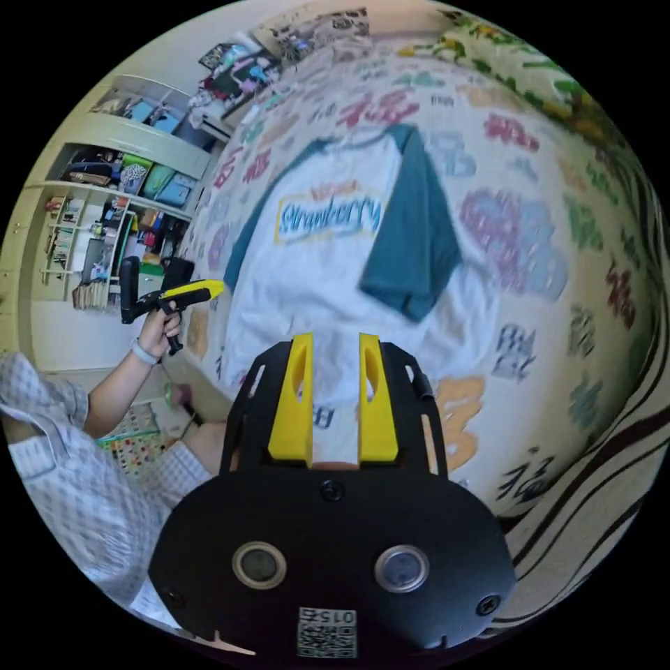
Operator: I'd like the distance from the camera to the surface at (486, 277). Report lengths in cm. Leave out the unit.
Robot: 18.9
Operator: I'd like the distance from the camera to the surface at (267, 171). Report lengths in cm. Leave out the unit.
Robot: 38.3
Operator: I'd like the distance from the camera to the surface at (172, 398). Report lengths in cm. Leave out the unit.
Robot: 118.9
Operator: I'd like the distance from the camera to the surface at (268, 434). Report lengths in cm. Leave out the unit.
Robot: 6.4
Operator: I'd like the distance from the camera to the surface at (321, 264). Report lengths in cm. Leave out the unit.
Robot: 29.7
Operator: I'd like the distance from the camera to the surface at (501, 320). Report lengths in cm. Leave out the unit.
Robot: 18.3
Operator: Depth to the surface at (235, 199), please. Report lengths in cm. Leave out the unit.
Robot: 44.1
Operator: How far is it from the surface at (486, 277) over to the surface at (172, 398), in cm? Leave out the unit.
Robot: 184.6
